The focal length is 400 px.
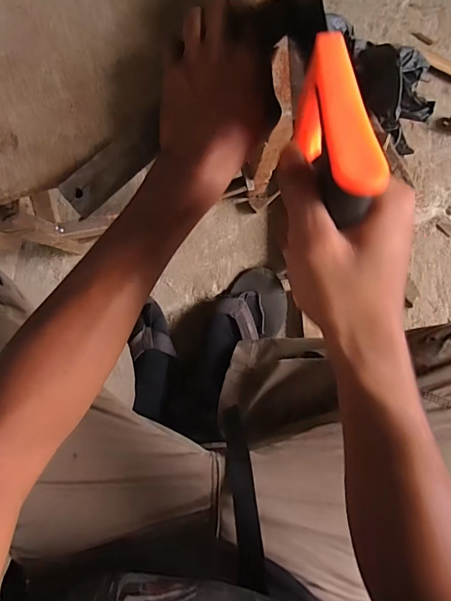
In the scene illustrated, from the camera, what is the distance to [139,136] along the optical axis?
30.0 centimetres

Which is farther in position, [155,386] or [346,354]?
[155,386]

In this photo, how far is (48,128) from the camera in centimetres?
30.5

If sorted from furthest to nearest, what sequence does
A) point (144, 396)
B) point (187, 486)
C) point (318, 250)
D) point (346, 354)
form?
point (144, 396) > point (187, 486) > point (346, 354) > point (318, 250)

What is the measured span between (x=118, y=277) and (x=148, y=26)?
230mm

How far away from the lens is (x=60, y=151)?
306mm

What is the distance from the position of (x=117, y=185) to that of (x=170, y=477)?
0.313 meters

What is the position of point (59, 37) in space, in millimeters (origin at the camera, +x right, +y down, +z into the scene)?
(-147, -232, 303)

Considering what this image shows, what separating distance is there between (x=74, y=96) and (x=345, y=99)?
0.235 m

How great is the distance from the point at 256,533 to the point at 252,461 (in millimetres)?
66

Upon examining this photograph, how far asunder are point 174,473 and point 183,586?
12.3cm

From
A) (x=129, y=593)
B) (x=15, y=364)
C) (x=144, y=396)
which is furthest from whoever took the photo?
(x=144, y=396)

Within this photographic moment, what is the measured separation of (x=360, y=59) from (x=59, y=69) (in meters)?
0.597

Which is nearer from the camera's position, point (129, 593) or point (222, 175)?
point (222, 175)

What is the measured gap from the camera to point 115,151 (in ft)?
0.959

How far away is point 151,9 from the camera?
308 mm

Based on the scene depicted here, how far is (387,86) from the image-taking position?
0.658m

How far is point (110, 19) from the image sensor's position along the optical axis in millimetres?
305

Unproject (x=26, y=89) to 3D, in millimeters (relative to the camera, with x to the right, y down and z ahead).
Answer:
(-174, -184, 305)

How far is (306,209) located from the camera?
199 millimetres

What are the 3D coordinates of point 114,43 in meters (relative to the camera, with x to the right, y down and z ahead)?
(-0.098, -0.226, 0.307)

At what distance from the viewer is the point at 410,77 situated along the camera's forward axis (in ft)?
2.265

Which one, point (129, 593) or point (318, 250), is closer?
point (318, 250)
